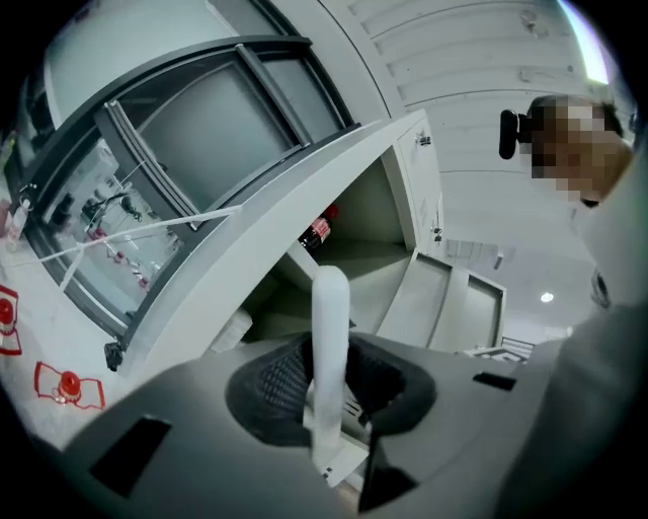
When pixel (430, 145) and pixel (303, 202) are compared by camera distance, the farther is pixel (430, 145).
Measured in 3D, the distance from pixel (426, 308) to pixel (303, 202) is 0.308m.
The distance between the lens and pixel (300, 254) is 0.186m.
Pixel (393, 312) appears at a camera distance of 0.283m.
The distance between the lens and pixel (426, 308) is 0.268m.
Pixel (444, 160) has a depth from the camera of 1.137m.
